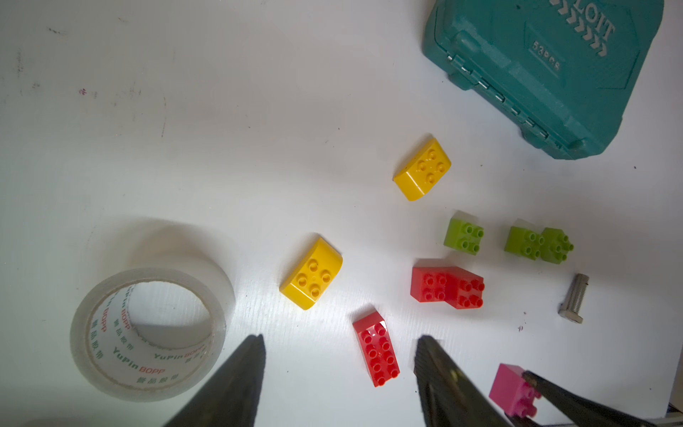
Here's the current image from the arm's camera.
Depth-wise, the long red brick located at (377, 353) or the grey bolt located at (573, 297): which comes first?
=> long red brick
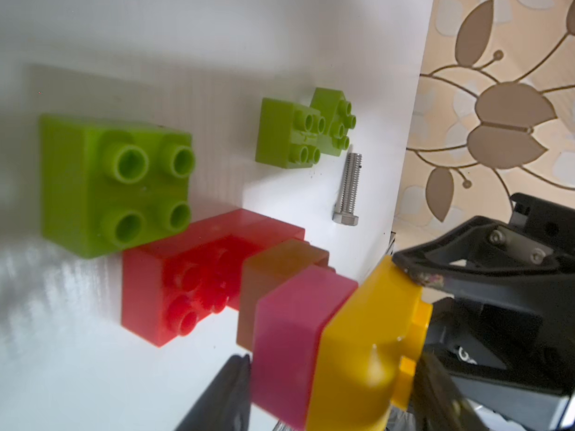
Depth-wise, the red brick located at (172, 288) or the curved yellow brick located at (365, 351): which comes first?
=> curved yellow brick
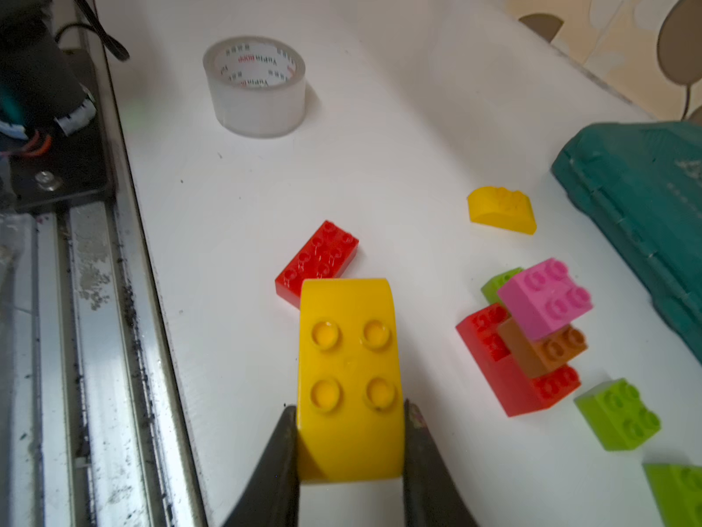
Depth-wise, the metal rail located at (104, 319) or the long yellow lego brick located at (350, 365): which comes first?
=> long yellow lego brick
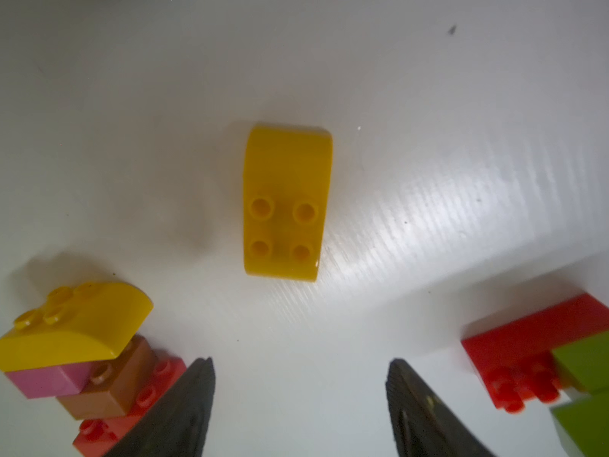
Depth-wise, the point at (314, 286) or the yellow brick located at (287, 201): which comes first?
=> yellow brick located at (287, 201)
